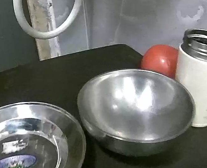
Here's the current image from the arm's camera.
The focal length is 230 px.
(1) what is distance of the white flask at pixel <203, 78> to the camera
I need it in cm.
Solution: 25.1 cm
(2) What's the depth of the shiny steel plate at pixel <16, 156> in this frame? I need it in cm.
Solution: 24.4 cm
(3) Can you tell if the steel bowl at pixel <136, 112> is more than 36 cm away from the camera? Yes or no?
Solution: no
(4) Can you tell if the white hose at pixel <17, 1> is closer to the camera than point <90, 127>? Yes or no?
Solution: no
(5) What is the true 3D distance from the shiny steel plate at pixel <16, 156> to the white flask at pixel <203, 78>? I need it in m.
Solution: 0.233 m
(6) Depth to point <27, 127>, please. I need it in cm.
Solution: 27.2 cm
